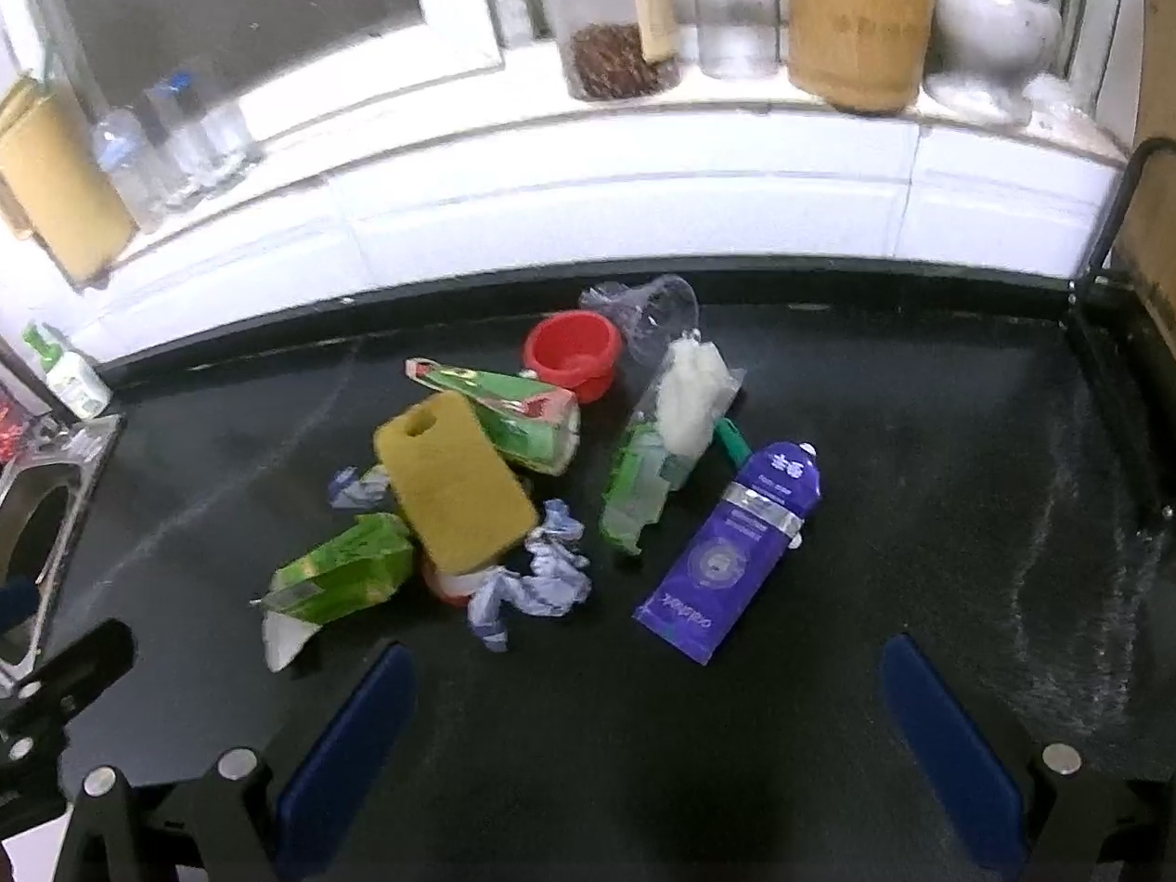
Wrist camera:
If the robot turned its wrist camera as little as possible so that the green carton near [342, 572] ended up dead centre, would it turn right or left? left
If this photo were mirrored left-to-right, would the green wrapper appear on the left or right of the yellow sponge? left
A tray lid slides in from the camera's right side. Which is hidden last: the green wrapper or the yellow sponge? the yellow sponge
